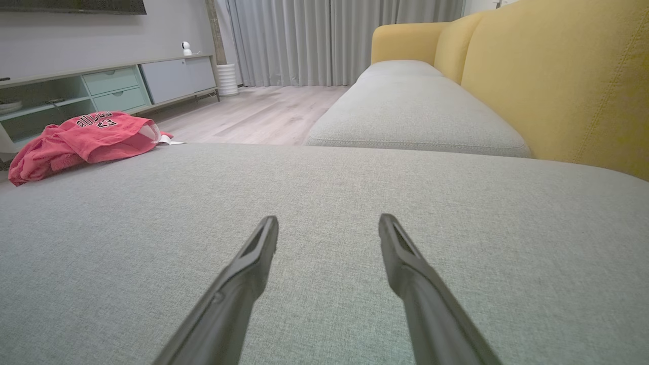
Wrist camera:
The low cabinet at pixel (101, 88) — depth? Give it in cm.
173.0
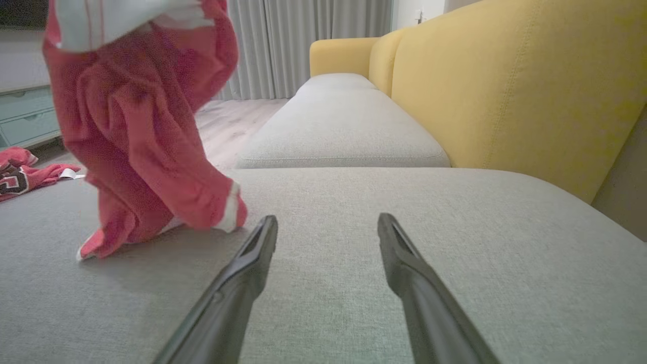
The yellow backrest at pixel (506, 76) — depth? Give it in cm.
46.0
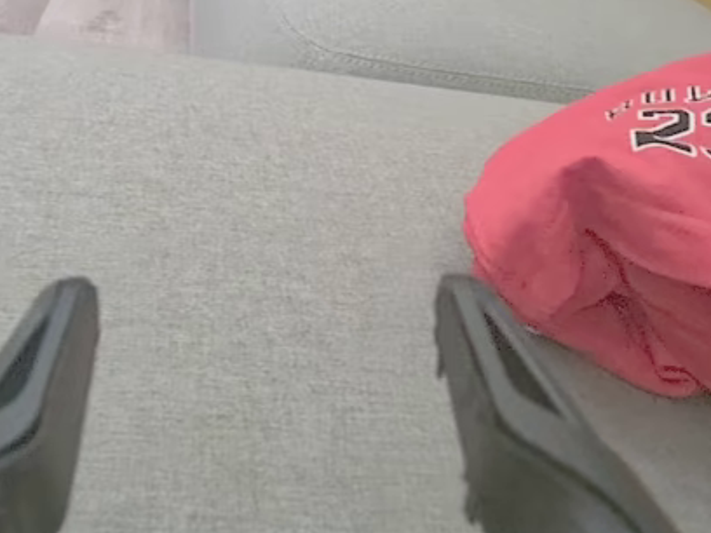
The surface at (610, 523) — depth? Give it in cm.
7.5
